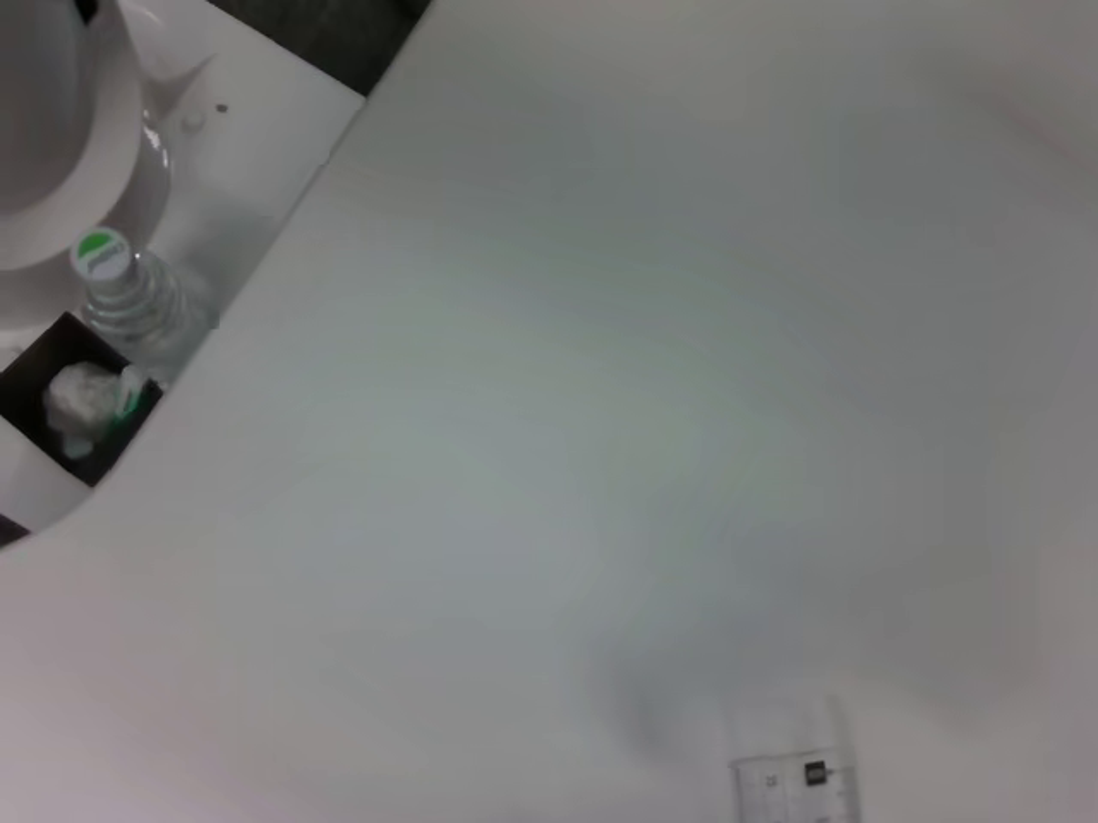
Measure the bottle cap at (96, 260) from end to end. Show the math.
Physical size ≈ 3.1 cm
Endpoints: (81, 276), (122, 235)
Size in the image = sqrt((122 - 81)^2 + (276 - 235)^2) = 58 px
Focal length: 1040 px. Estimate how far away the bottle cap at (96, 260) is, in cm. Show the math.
Distance = focal length * physical size / size in the image = 1040 * 3.1 / 58 = 55.6 cm
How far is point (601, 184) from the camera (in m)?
0.276
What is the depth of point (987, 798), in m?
0.261
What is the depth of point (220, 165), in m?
0.743
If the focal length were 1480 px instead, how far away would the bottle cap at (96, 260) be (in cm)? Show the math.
Distance = focal length * physical size / size in the image = 1480 * 3.1 / 58 = 79.1 cm
